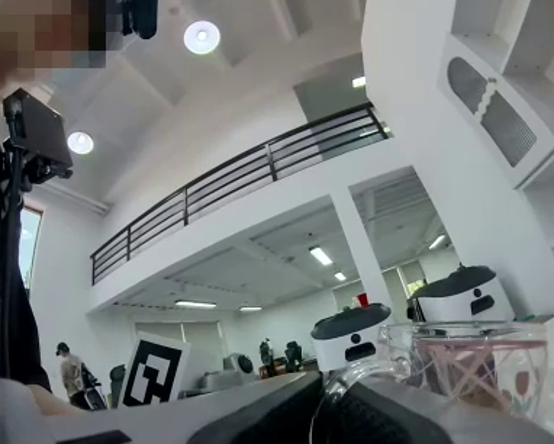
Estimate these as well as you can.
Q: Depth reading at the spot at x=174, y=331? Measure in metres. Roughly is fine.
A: 5.8 meters
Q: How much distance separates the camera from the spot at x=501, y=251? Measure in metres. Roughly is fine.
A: 1.0 meters
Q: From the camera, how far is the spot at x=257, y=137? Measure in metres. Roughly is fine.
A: 3.5 meters
